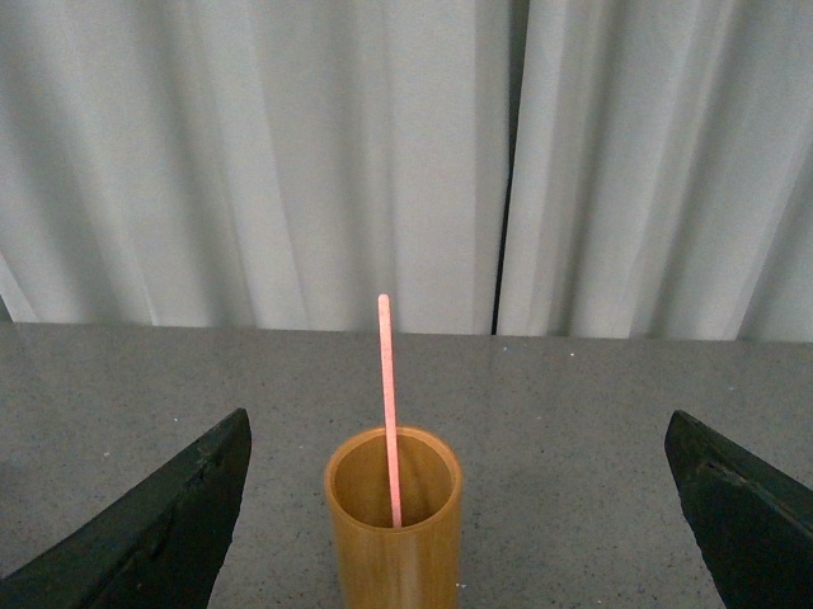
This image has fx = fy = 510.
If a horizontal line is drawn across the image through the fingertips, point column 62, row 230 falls above it.
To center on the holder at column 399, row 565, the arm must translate left.
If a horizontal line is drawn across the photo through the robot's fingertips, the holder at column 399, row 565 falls below it.
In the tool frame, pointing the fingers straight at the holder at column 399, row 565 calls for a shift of 0.013 m left and 0.180 m down.
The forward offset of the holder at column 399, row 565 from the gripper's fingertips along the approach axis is 0.087 m.
